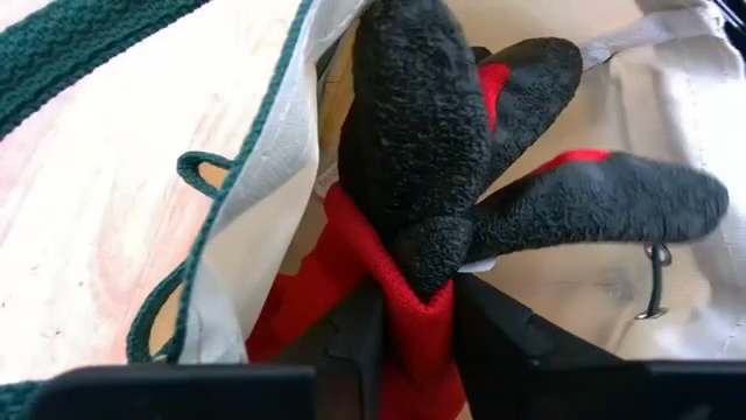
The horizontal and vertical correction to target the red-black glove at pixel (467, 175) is 1.0cm right and 3.5cm up.
